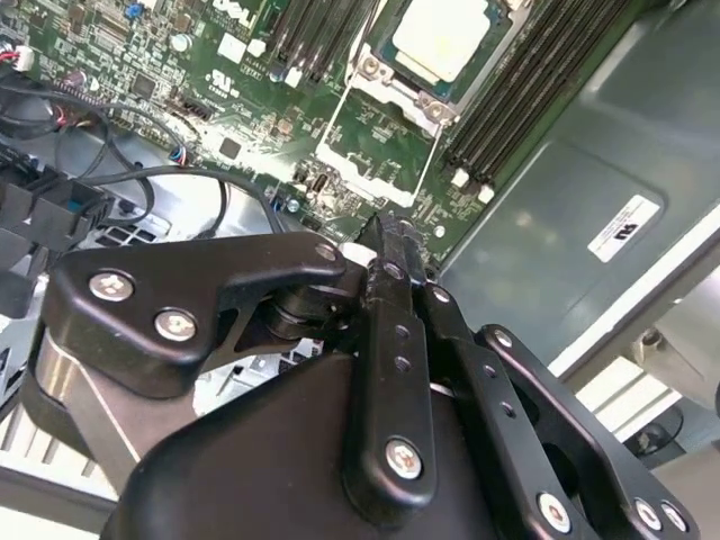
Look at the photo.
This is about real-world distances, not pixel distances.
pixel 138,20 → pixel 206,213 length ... 0.121m
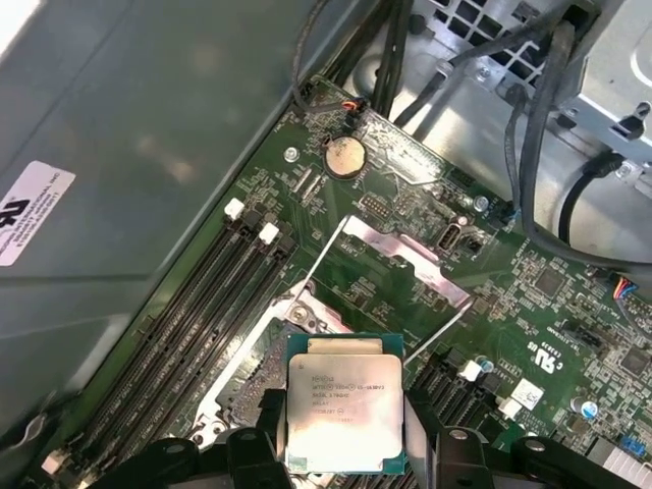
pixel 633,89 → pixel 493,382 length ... 0.128m
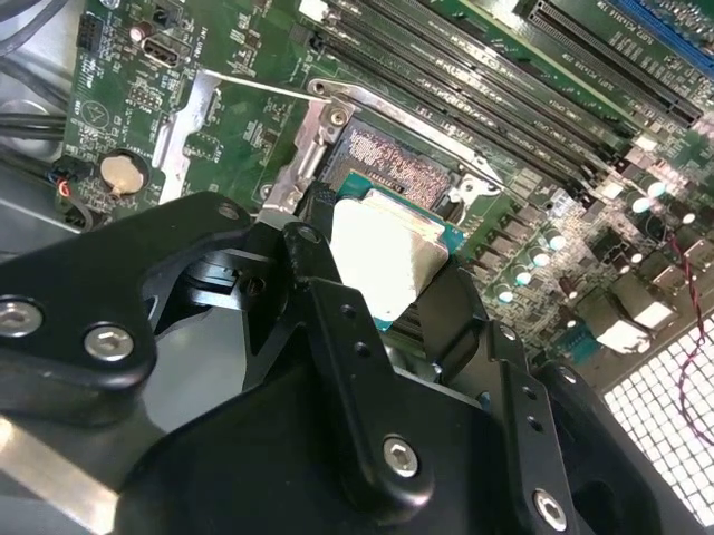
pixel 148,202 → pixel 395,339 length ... 0.159m
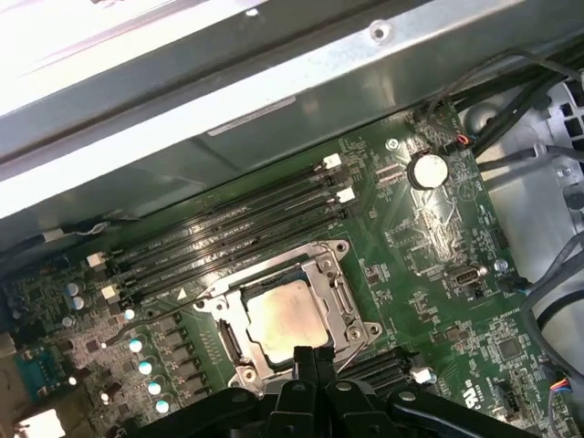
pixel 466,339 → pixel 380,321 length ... 0.056m
